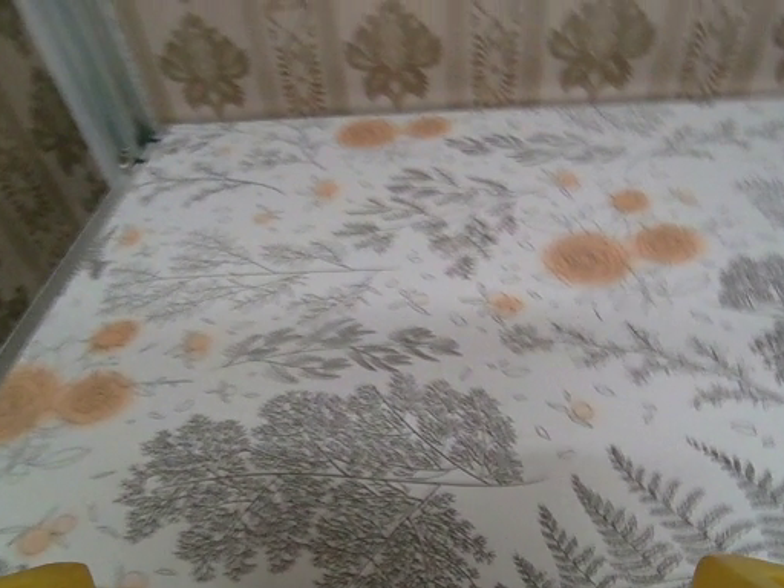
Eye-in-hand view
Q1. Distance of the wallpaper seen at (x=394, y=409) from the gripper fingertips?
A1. 15.6 cm

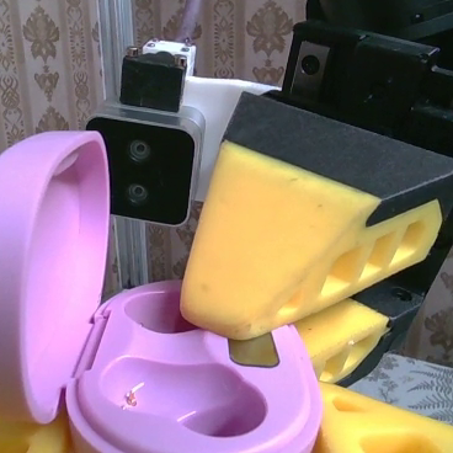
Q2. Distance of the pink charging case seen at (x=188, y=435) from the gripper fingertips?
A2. 3.3 cm

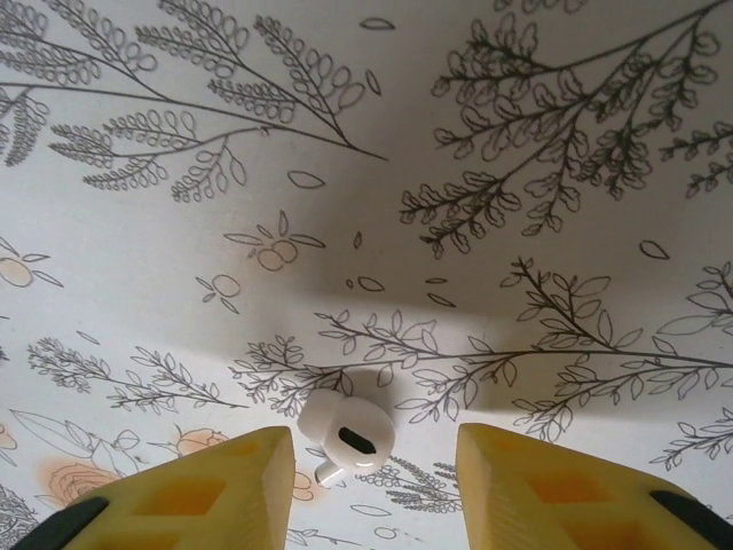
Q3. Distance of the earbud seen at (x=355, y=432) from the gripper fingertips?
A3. 0.5 cm

